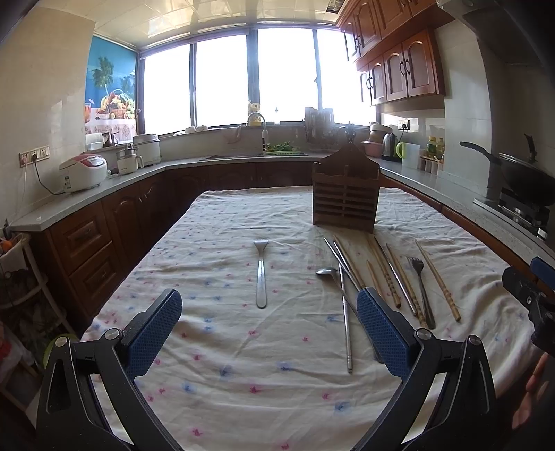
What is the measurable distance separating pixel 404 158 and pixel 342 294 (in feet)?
3.995

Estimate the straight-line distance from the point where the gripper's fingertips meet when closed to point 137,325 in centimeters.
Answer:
8.1

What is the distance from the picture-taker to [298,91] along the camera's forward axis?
5.971 ft

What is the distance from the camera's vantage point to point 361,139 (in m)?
1.713

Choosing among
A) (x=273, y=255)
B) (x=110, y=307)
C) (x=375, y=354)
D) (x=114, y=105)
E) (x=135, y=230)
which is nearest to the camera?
(x=375, y=354)

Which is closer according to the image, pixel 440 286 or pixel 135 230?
pixel 440 286

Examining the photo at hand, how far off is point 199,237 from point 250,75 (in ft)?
6.733

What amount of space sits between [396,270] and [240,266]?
25.3 centimetres

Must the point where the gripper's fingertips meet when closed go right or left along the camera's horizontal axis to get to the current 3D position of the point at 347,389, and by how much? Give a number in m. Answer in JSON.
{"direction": "right", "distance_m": 0.071}

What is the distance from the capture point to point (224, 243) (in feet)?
1.335

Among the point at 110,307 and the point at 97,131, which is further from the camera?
the point at 97,131

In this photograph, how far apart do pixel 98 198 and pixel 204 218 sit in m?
0.721

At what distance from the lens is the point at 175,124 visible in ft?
6.511

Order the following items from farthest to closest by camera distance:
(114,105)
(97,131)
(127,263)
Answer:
(114,105)
(97,131)
(127,263)

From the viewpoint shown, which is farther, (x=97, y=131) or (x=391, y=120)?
(x=391, y=120)

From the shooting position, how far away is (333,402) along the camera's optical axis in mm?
130

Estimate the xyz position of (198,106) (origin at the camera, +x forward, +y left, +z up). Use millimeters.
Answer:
(1928, 729, 1283)

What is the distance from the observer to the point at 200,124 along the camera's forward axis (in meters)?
2.007

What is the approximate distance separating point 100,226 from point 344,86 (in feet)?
7.779

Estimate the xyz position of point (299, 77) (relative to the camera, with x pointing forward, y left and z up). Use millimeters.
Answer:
(1761, -327, 1517)

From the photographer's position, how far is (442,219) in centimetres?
46.0

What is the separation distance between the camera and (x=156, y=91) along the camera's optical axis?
5.967 ft

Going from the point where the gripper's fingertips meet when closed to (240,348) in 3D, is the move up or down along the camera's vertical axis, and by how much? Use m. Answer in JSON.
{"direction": "down", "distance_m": 0.088}

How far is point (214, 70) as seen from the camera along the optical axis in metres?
1.757

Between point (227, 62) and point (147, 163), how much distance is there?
4.335 feet

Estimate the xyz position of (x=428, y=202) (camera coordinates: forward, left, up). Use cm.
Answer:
(63.1, -60.2, 9.4)

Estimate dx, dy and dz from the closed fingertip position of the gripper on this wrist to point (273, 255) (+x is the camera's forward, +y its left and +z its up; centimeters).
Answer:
(23.0, -1.1, -1.2)
